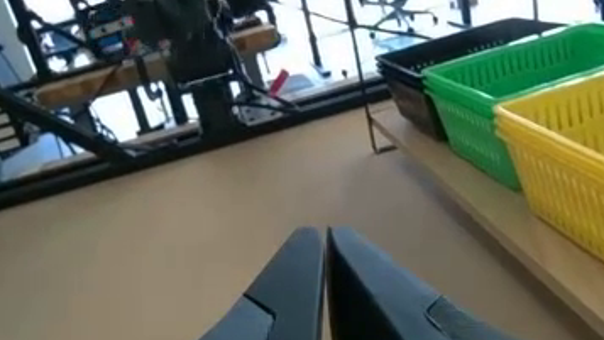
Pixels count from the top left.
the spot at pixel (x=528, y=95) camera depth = 339 mm
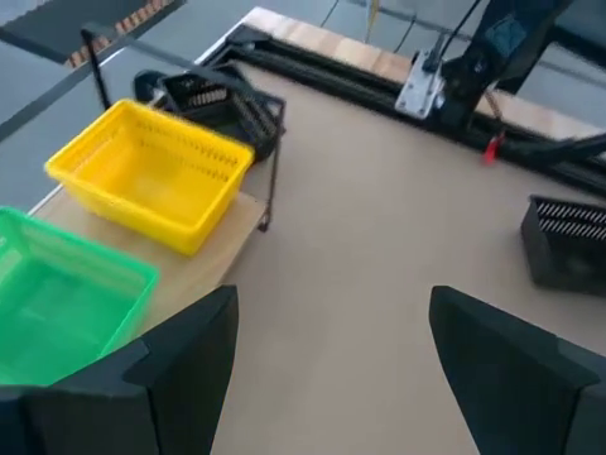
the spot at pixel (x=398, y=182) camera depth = 549 mm
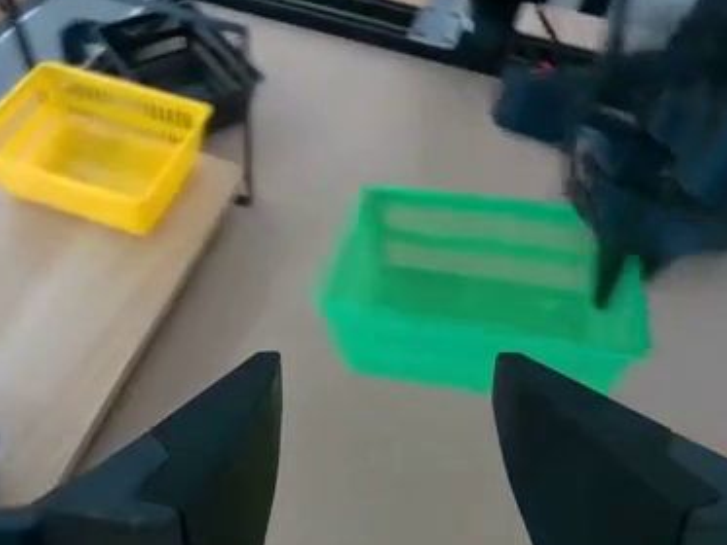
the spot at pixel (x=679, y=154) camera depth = 250 mm
